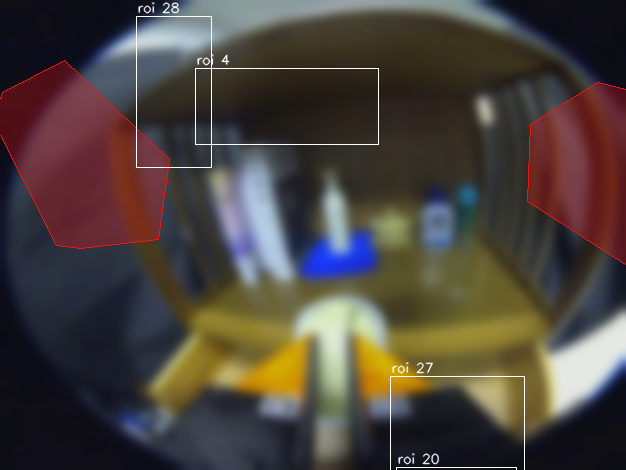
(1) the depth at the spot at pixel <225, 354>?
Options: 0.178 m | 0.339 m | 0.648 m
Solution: 0.339 m
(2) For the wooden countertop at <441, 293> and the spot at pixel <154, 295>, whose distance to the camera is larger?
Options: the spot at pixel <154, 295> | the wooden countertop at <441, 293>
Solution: the spot at pixel <154, 295>
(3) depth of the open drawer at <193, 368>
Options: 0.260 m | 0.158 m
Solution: 0.260 m
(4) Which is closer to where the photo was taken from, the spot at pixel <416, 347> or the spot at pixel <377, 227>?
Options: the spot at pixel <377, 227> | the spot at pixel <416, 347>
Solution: the spot at pixel <416, 347>
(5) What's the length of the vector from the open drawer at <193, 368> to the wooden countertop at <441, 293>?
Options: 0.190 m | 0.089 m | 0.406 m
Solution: 0.406 m
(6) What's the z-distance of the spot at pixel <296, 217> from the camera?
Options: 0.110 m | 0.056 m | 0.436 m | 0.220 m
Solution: 0.436 m
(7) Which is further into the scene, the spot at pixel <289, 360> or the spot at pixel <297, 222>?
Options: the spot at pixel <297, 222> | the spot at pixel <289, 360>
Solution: the spot at pixel <297, 222>
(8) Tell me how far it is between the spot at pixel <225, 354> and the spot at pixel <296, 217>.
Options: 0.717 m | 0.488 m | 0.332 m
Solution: 0.332 m
